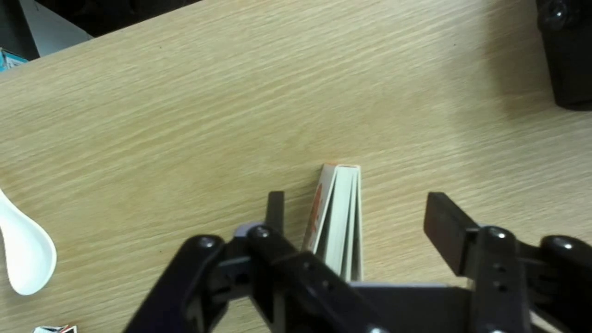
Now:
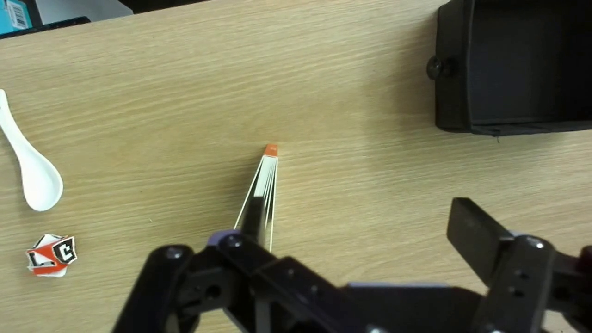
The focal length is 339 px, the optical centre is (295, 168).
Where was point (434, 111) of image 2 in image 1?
[550, 85]
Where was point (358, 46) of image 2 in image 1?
[428, 16]
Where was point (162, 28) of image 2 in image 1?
[170, 35]
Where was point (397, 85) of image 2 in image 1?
[490, 58]
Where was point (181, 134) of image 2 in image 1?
[207, 166]
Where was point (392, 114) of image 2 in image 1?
[490, 98]
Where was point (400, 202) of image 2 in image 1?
[525, 221]
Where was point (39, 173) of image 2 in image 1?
[26, 242]
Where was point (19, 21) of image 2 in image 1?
hidden
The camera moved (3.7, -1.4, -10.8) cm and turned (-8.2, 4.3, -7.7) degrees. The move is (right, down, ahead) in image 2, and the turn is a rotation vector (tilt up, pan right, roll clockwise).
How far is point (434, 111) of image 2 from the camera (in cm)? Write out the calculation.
Same point in image 1: (550, 85)
Lens distortion: small
With the camera's turn undone = (550, 85) rotated by (8.2, -4.3, 7.7) degrees = (533, 71)
Parallax in x = 533 - 434 = 99 px
Pixels from centre = 533 - 295 = 238 px
Depth = (focal length · move right - pixels from centre · move ahead) / parallax = (339 · 3.7 - 238 · (-10.8)) / 99 = (1254.3 - (-2570.4)) / 99 = 3824.7 / 99 = 38.6 cm
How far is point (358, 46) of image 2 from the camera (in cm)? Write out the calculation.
Same point in image 1: (428, 16)
Lens distortion: small
With the camera's turn undone = (428, 16) rotated by (8.2, -4.3, 7.7) degrees = (431, -22)
Parallax in x = 431 - 358 = 73 px
Pixels from centre = 431 - 295 = 136 px
Depth = (focal length · move right - pixels from centre · move ahead) / parallax = (339 · 3.7 - 136 · (-10.8)) / 73 = (1254.3 - (-1468.8)) / 73 = 2723.1 / 73 = 37.3 cm
